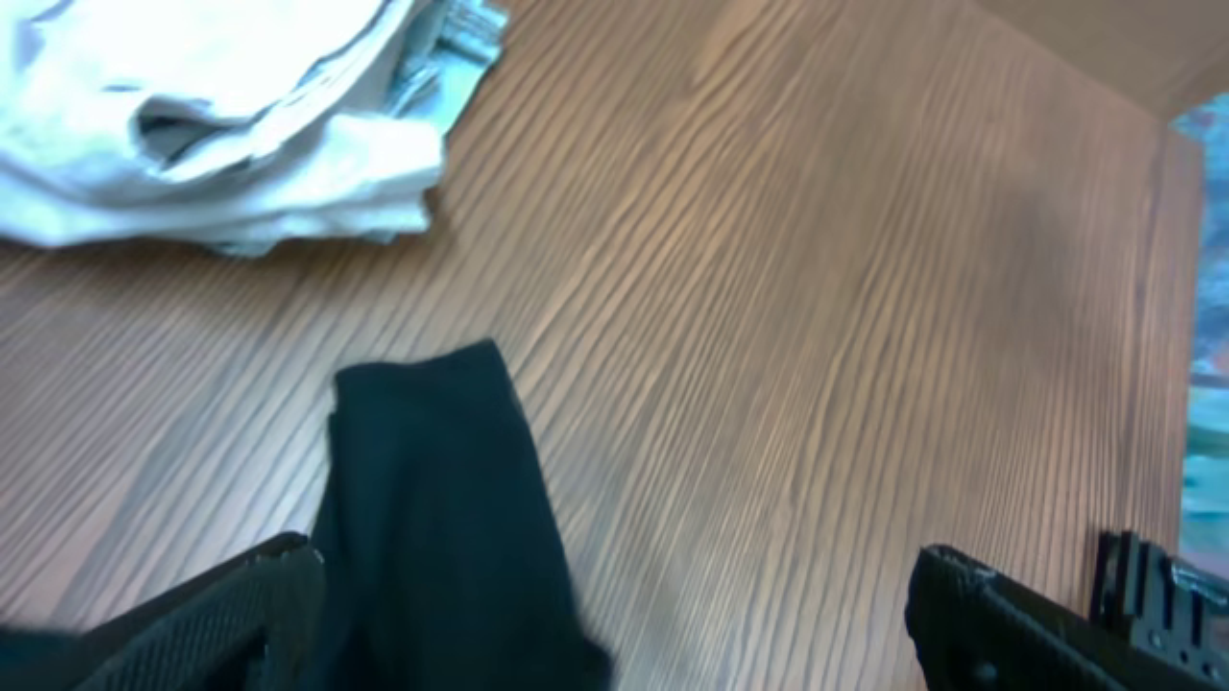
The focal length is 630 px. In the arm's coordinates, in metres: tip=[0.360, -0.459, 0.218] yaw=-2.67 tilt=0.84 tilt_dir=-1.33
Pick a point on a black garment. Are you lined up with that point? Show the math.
Black garment: at (446, 586)
Going straight down, the gripper lands at: (497, 576)
Offset right in the image ≈ -0.023 m
Offset up in the image ≈ -0.005 m
Image right, in the arm's axes = (cos(yaw), sin(yaw)) = (cos(-2.67), sin(-2.67)) = (-0.891, -0.454)
Image up, in the arm's axes = (-sin(yaw), cos(yaw)) = (0.454, -0.891)
Move = offset right × image right + offset up × image up = -0.023 × (-0.891, -0.454) + (-0.005) × (0.454, -0.891) = (0.018, 0.015) m
Target = tip + move = (0.360, -0.459) + (0.018, 0.015) = (0.378, -0.444) m
Length of the move = √(0.018² + 0.015²) = 0.023 m
Lined up (within 0.02 m)? 0.023 ≥ 0.02, so no
